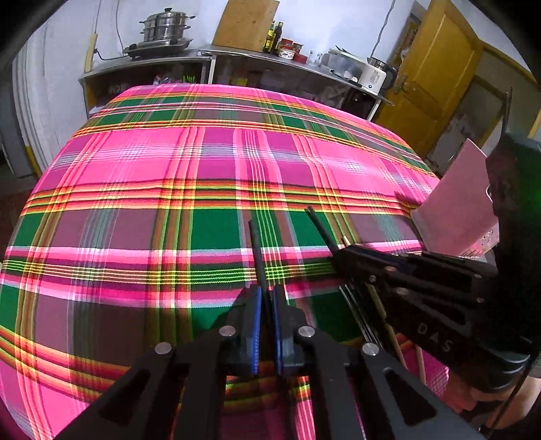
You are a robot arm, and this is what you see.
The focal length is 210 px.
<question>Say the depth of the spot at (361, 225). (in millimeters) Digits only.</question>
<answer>191</answer>
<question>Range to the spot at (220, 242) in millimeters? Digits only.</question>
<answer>143</answer>
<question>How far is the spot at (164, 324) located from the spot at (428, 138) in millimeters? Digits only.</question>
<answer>2194</answer>
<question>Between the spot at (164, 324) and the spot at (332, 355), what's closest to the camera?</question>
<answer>spot at (332, 355)</answer>
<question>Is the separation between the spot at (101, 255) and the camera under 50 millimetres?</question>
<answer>no</answer>
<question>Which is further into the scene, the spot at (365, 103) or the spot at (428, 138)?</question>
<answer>spot at (428, 138)</answer>
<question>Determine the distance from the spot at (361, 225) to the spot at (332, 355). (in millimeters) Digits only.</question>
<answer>155</answer>
